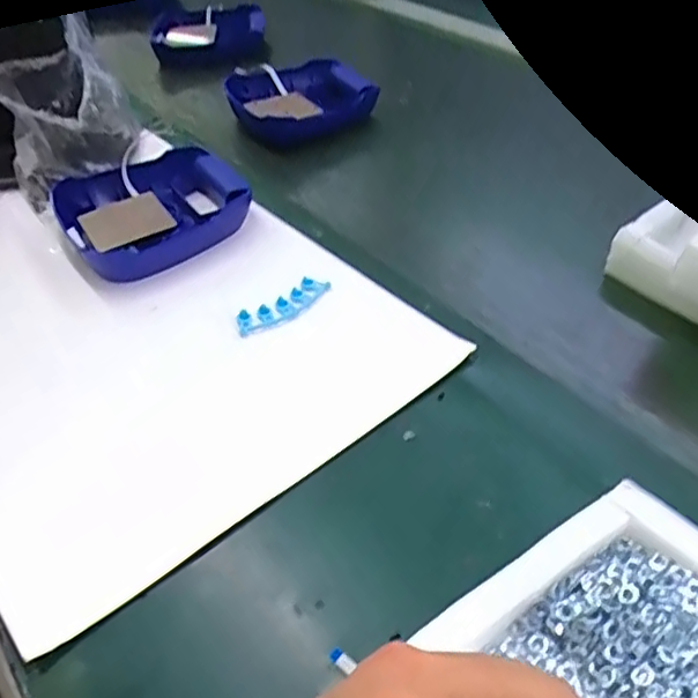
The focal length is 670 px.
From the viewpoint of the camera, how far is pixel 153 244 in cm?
64.6

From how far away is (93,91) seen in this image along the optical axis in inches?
27.15

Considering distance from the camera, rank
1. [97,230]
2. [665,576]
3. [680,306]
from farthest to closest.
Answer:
[97,230], [680,306], [665,576]

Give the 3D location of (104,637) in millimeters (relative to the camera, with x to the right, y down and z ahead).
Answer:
(-144, 170, 395)

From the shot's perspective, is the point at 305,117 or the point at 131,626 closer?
the point at 131,626

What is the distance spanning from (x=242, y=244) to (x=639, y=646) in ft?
1.648

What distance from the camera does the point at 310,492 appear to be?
1.483 ft

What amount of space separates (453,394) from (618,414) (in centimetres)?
12.2

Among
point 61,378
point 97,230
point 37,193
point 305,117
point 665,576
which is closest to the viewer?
point 665,576

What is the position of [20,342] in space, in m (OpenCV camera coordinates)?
(-0.573, -0.011, 1.165)

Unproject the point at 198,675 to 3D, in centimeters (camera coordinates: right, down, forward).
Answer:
(-8.8, 19.1, 39.1)

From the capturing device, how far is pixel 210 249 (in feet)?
2.209

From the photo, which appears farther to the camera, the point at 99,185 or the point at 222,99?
the point at 222,99

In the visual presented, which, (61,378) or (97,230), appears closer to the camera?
(97,230)

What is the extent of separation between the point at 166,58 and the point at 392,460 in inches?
35.32

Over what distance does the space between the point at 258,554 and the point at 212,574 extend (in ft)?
0.102

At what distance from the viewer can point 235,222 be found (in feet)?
2.243

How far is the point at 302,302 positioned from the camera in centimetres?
60.2

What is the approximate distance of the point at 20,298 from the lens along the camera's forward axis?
102.8cm

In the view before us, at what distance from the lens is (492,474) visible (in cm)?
45.6

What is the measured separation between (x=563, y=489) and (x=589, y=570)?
0.215 ft

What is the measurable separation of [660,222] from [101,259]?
20.50 inches

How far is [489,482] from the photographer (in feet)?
1.480
